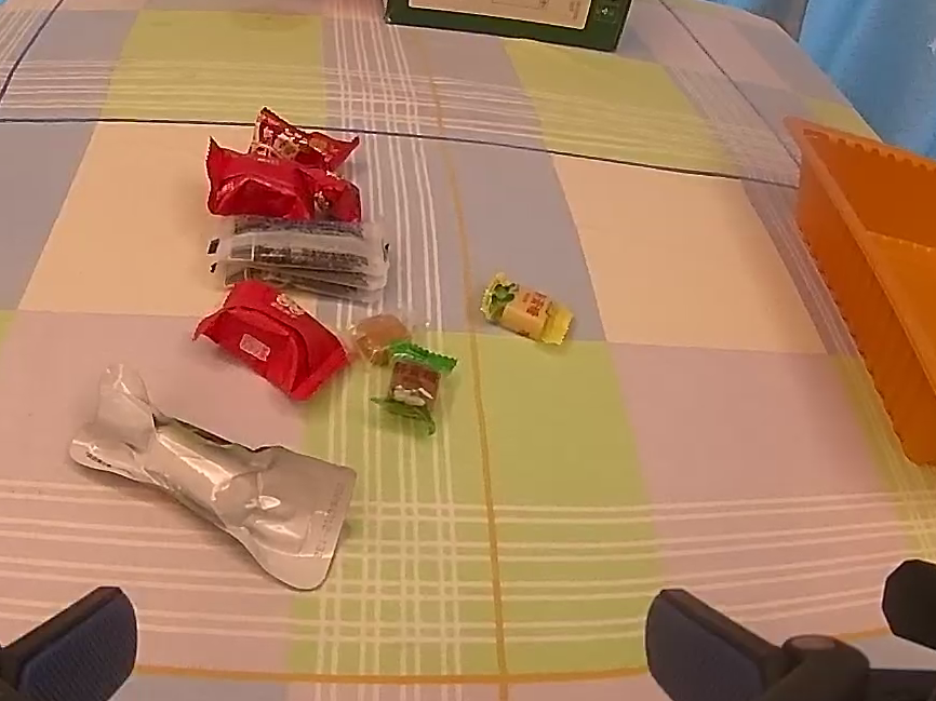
The silver pouch would linger in the frame longest under a pan in which direction, left or right? left
The red pack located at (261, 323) sits toward which compass direction, east or west, if this photo was taken with the camera level and looking north? west
